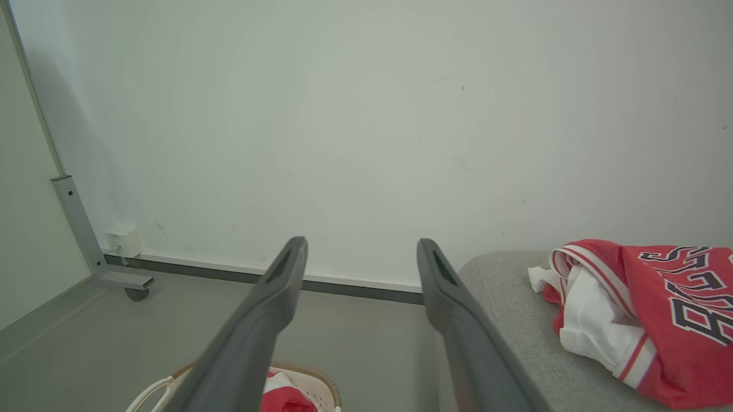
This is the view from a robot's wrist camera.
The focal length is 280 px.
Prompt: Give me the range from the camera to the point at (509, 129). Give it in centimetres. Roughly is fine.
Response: In camera coordinates, the point at (509, 129) has a depth of 60 centimetres.

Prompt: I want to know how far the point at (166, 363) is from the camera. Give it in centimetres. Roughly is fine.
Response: The point at (166, 363) sits 64 centimetres from the camera.

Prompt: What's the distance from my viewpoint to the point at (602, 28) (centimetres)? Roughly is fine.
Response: Relative to the camera, the point at (602, 28) sits at a depth of 50 centimetres.

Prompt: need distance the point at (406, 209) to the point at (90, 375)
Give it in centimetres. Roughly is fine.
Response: As the crow flies, the point at (406, 209) to the point at (90, 375) is 84 centimetres.

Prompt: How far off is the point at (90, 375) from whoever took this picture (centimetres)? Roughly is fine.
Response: The distance from the camera to the point at (90, 375) is 60 centimetres.

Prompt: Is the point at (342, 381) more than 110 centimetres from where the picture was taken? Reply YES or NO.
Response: NO

